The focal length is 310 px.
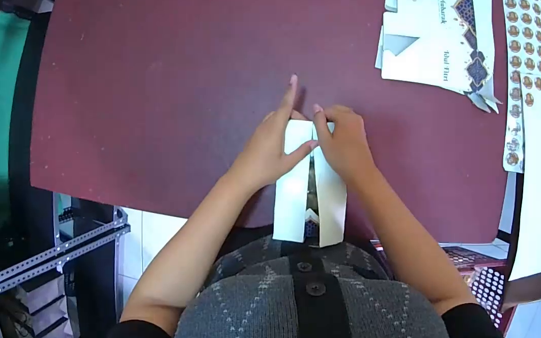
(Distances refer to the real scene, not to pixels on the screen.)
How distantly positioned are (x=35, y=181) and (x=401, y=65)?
3.075 ft

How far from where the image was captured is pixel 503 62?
52.4 centimetres

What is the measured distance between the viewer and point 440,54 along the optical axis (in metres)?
0.535

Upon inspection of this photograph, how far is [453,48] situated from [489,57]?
9.9cm

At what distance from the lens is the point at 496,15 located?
1.682ft

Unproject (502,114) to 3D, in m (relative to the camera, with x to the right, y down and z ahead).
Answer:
(0.510, -0.114, 0.540)

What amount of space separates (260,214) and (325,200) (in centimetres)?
19.1

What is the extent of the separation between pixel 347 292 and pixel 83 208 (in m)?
1.469

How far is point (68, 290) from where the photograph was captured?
150.2cm

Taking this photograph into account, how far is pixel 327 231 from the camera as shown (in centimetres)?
44.7

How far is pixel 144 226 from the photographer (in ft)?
4.764

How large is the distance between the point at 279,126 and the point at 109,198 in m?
0.464

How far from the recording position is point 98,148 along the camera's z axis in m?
0.640

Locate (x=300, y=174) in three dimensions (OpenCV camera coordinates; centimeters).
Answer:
(4.5, 0.8, 46.5)

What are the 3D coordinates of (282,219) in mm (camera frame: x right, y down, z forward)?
(17, 76, 470)

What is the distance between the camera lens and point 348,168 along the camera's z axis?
0.421 meters

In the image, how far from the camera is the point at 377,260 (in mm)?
489
